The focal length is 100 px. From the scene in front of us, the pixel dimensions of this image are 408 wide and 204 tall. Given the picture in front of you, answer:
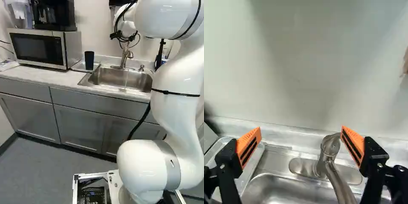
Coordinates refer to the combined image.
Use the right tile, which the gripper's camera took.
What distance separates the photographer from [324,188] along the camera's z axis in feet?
1.097

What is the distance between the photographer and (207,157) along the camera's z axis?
1.266 feet

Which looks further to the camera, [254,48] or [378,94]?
[378,94]

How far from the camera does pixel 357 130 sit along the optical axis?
14.73 inches

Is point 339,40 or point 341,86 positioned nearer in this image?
point 339,40

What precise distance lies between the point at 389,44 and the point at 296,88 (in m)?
0.226

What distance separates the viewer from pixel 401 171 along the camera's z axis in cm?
9.8

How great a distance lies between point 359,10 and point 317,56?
0.103 metres

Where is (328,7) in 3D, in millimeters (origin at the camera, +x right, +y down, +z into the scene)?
(40, -169, 189)

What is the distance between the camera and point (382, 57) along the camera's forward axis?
22.6 cm

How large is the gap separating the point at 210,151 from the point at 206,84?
283mm

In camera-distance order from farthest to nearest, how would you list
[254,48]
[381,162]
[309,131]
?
[309,131] → [254,48] → [381,162]

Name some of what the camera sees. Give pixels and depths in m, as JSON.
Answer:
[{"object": "faucet", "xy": [329, 155], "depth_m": 0.262}]

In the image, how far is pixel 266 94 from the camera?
0.332m

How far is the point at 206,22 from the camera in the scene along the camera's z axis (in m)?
0.226

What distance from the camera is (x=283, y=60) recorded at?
0.258 meters

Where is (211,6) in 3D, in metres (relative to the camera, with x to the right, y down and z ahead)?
(-0.205, -0.208, 0.205)

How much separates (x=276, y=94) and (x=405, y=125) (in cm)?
42.4
